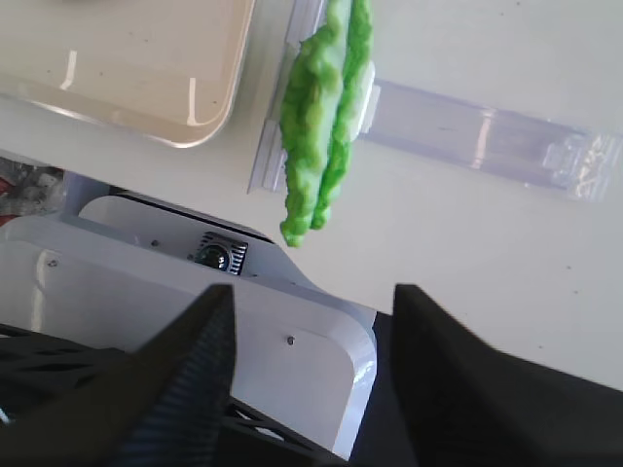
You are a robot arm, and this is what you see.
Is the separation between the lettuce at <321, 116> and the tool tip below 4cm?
No.

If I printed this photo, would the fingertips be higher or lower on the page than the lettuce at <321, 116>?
Lower.

